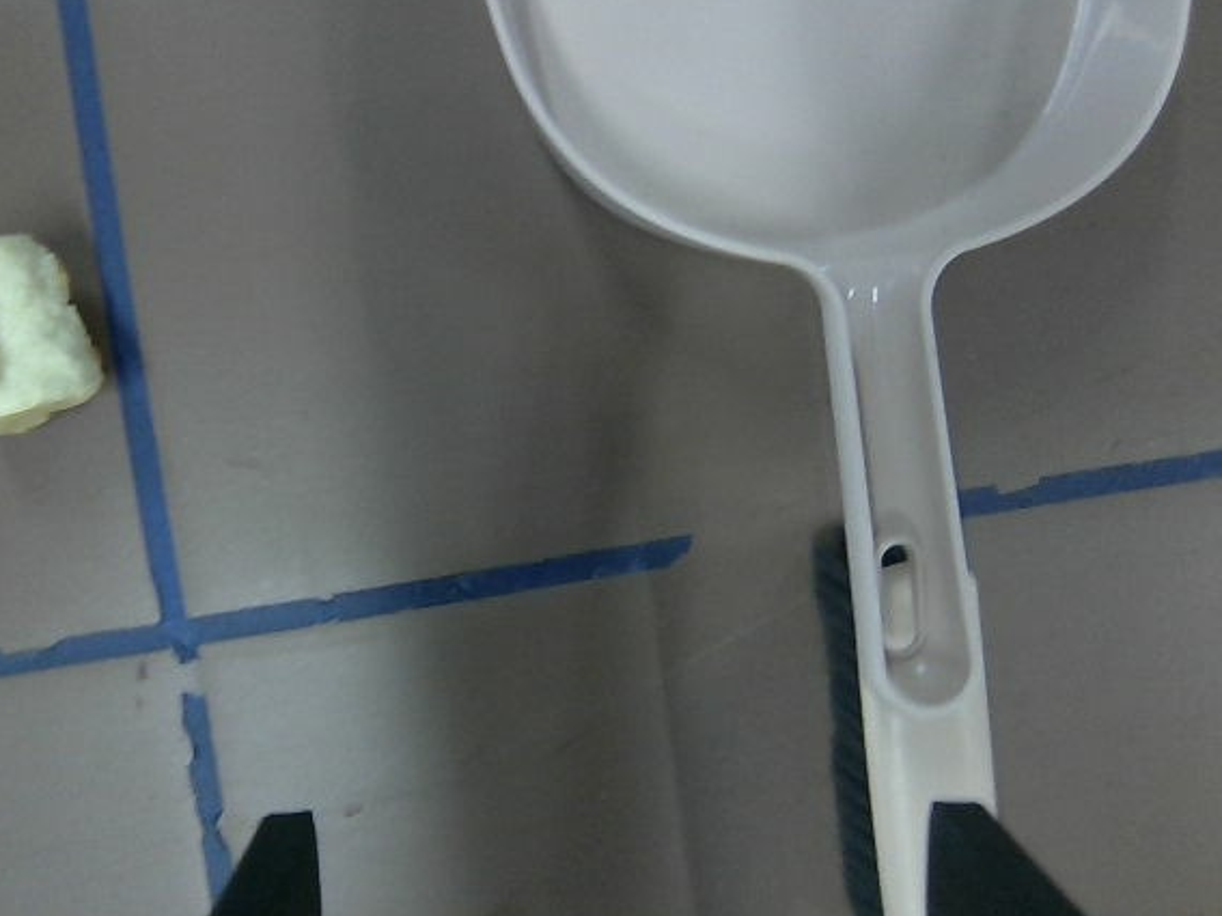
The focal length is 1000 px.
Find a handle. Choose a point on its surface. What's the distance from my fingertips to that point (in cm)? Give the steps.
Where the fingertips would meet: pixel (615, 834), depth ~ 16.0 cm
Handle: pixel (927, 740), depth ~ 30.5 cm
Ahead = object depth - fingertip depth = 30.5 - 16.0 = 14.5 cm
Right of the fingertips ~ 10.6 cm
Down from the fingertips ~ 2.3 cm
Distance = sqrt(ahead**2 + right**2 + down**2) = sqrt(14.5**2 + 10.6**2 + 2.3**2) = 18.1 cm
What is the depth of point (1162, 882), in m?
0.37
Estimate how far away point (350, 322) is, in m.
0.35
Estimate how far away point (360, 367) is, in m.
0.35
